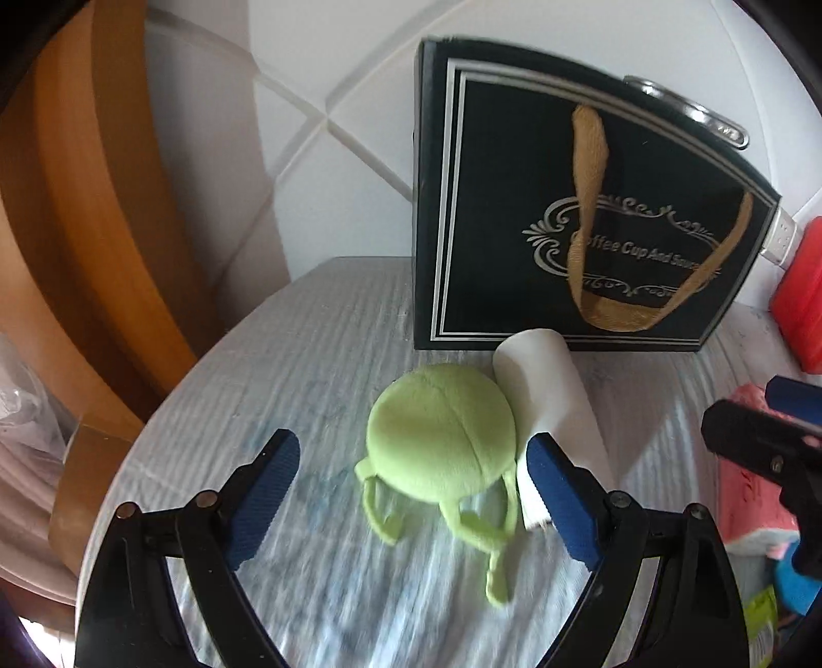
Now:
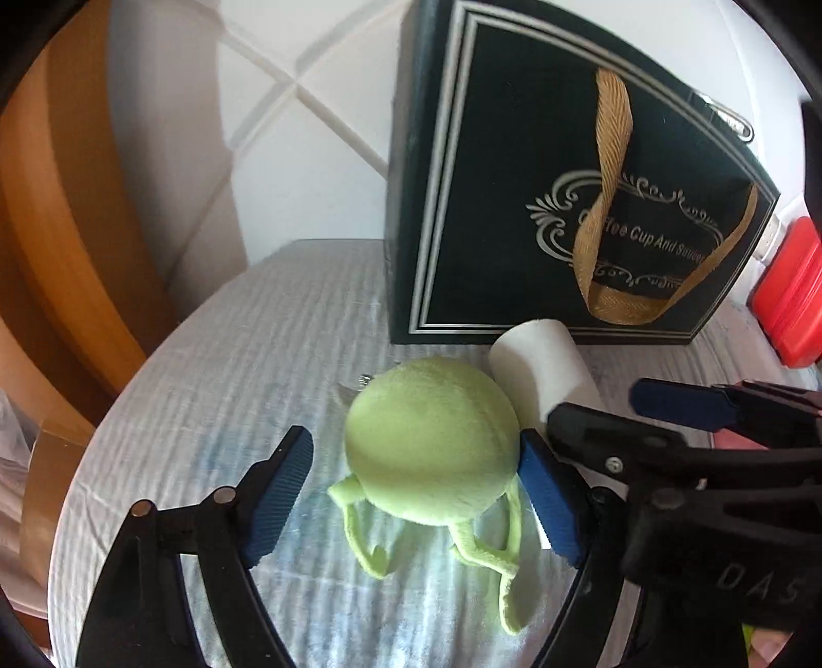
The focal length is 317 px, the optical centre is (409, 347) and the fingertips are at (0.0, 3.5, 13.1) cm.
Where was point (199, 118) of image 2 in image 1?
[240, 148]
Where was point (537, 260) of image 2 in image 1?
[538, 276]
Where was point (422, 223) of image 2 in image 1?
[436, 246]
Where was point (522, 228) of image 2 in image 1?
[522, 250]
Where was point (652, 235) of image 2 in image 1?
[645, 248]
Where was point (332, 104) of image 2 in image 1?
[360, 137]
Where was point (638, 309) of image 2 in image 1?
[636, 317]
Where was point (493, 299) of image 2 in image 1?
[501, 310]
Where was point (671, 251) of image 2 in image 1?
[666, 262]
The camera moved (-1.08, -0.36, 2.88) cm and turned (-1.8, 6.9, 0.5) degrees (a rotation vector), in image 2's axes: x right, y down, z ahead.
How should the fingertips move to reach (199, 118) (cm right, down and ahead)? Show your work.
In image 1: (240, 148)
Lens distortion: too large to triangulate
Depth ≈ 14.4 cm
Right of the camera ≈ -15.2 cm
Down from the camera ≈ -16.6 cm
From the fingertips = (right, down, depth) - fingertips = (-15.2, -16.6, 14.4) - (0.0, 3.5, 13.1) = (-15.2, -20.1, 1.3) cm
If I closed now, would that point be between the fingertips? no
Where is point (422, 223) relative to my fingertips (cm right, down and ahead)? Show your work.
In image 1: (436, 246)
Lens distortion: small
Without the rotation = (436, 246) rotated by (1.8, -6.9, -0.5) degrees = (397, 235)
Parallax in x = 397 - 422 = -25 px
Pixels from centre = 397 - 409 = -12 px
Depth = (focal length × move right - pixels from centre × move ahead) / parallax = (317 × (-1.08) - (-12) × 2.88) / (-25) = (-342.36 - (-34.56)) / (-25) = -307.8 / (-25) = 12.3 cm
Right of the camera ≈ 0.5 cm
Down from the camera ≈ -5.1 cm
From the fingertips = (right, down, depth) - fingertips = (0.5, -5.1, 12.3) - (0.0, 3.5, 13.1) = (0.5, -8.6, -0.8) cm
If I closed now, would that point be between the fingertips? no
